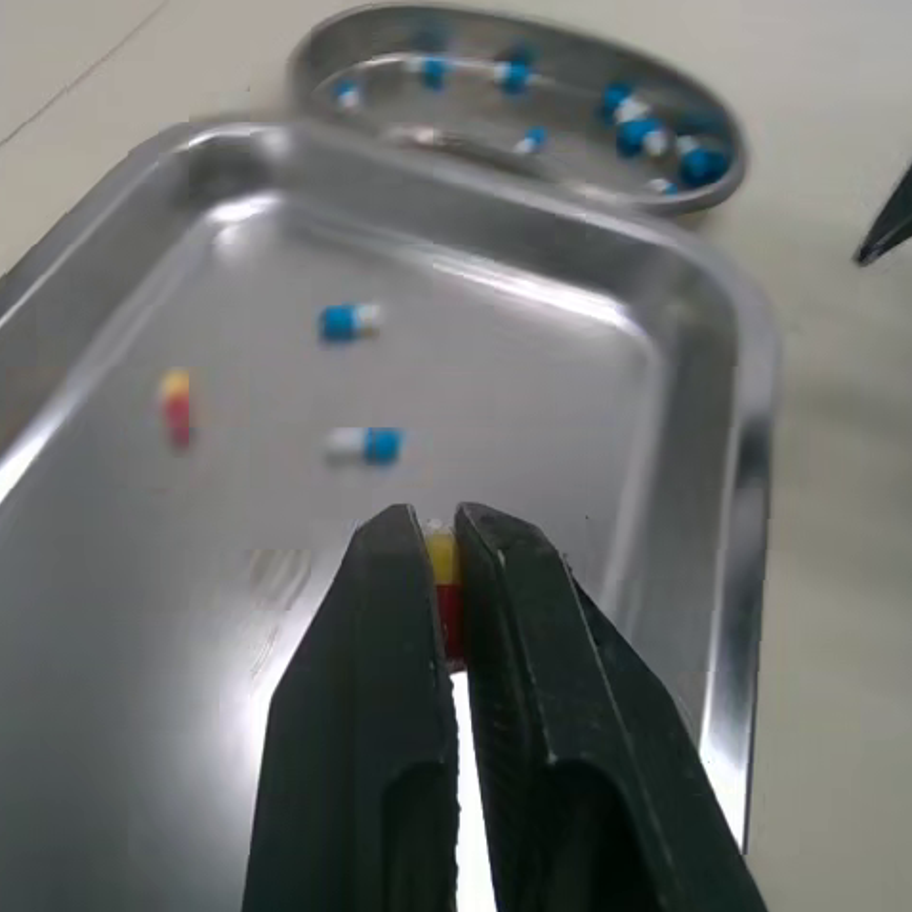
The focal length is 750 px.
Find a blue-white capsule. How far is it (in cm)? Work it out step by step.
Location: (348, 443)
Edges: (325, 446), (399, 446)
Apparent size = 399 - 325 = 74 px
Physical size ~ 2.1 cm
Distance from the camera = focal length * physical size / apparent size = 750 * 2.1 / 74 = 21.3 cm
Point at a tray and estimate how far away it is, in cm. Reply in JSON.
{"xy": [369, 48], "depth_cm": 32.1}
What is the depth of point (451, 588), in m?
0.092
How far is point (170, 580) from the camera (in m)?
0.182
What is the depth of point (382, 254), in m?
0.257
